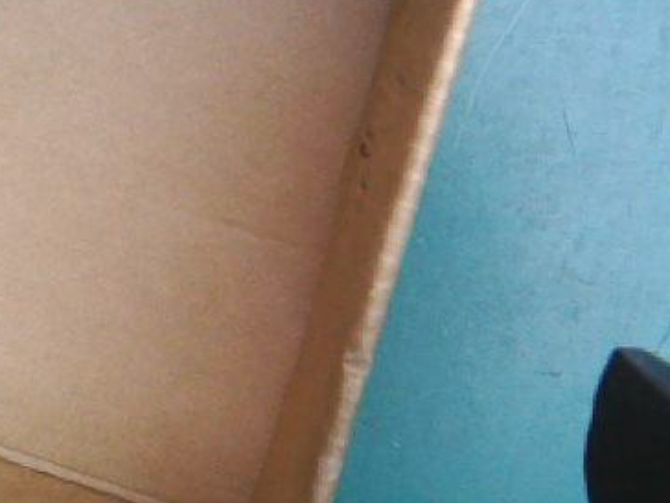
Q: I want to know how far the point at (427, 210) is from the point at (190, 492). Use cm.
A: 10.3
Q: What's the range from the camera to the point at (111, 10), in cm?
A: 23.6
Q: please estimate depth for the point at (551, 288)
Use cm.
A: 25.0
